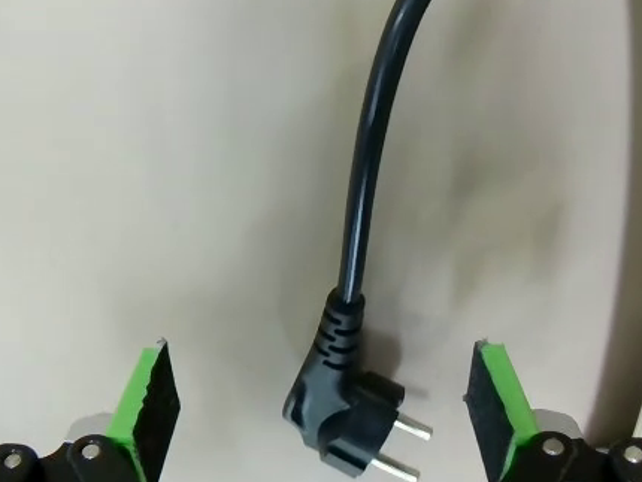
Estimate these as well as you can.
> how far apart the surface at (618,88) and the plug at (345,412)
13.3 centimeters
> How far is the plug at (345,412) from where the picture was taken?
16.5 centimeters
> Depth reading at the surface at (618,88)?
14.7 centimeters
